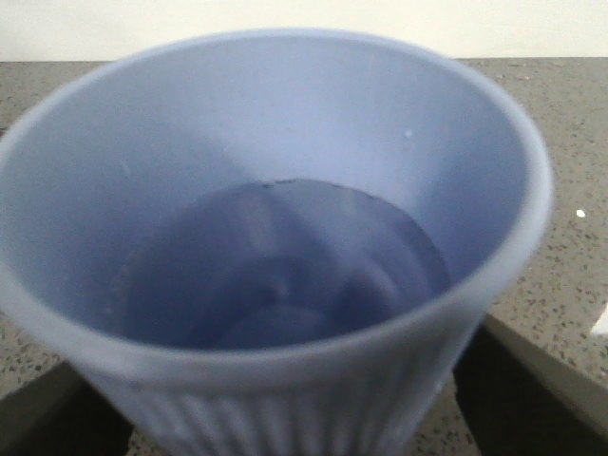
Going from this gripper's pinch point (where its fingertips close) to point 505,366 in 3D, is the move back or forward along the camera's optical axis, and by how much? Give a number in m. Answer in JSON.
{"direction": "back", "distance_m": 0.026}

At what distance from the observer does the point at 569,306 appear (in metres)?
0.18

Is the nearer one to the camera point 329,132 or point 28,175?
point 28,175

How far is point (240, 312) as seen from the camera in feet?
0.42

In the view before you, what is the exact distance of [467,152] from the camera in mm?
104

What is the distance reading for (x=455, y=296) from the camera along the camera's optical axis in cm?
7.7

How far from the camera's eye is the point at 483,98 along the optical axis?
0.15 meters

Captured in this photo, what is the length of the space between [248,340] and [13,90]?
29.3cm

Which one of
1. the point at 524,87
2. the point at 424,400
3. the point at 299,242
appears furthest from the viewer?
the point at 524,87

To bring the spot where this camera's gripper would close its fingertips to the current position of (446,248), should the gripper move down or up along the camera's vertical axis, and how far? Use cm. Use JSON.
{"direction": "up", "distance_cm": 2.4}

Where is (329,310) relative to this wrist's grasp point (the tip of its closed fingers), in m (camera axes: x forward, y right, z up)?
(0.015, 0.005, 0.006)

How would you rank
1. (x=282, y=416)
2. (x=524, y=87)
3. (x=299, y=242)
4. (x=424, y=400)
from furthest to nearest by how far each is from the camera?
(x=524, y=87) > (x=299, y=242) > (x=424, y=400) > (x=282, y=416)

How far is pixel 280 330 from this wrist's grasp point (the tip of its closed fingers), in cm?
1.3

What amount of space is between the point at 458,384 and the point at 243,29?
0.962ft

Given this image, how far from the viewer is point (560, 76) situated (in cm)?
30.6

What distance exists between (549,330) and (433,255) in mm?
76

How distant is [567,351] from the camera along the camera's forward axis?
0.16 metres

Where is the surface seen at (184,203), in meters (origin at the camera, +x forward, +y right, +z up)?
(0.114, -0.030, 0.003)

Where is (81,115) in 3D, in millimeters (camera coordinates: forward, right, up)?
(86, -41, 19)

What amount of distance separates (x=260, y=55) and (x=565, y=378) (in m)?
0.09

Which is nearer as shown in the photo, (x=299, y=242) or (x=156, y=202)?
(x=156, y=202)

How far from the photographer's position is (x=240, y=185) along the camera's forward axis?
121mm

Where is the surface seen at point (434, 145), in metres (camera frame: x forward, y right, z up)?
(0.108, 0.030, 0.017)

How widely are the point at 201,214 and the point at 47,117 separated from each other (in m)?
0.05

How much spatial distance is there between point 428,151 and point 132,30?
30.0 centimetres

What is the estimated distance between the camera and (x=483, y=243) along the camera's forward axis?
10.1 centimetres

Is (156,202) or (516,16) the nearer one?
(156,202)
